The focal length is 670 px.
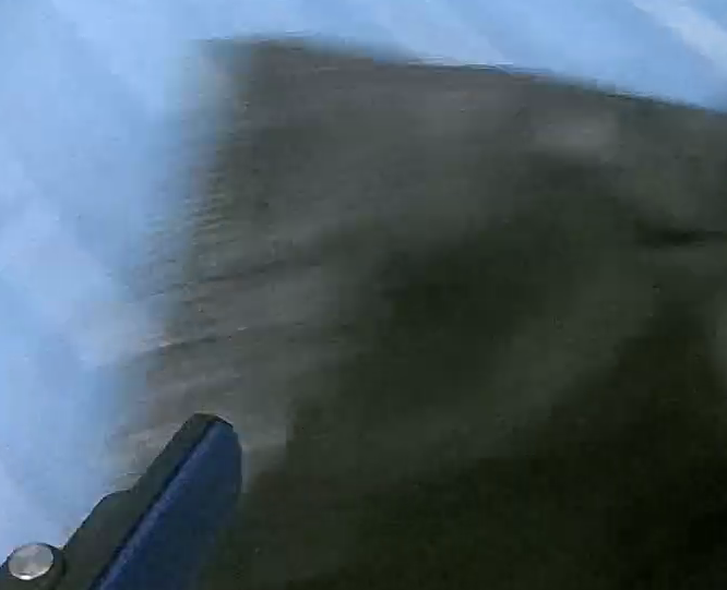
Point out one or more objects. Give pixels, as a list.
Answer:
- dark garment (514, 311)

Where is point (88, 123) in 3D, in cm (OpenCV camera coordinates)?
(-10.3, -5.8, 22.6)

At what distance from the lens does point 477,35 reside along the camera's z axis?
8.01 inches

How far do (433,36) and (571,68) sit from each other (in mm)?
47

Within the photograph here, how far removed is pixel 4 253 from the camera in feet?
0.769

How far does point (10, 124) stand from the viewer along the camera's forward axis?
0.226m

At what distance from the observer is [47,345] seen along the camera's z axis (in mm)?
236

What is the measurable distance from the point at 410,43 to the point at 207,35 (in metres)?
0.068

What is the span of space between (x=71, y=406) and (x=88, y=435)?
12 mm

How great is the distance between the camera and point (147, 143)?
22.8 cm

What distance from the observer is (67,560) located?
0.260ft

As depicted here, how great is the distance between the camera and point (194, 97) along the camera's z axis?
0.737 ft

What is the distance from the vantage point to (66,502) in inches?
8.94

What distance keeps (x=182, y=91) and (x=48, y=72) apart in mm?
59

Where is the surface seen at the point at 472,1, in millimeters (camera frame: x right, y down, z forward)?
(33, -96, 204)
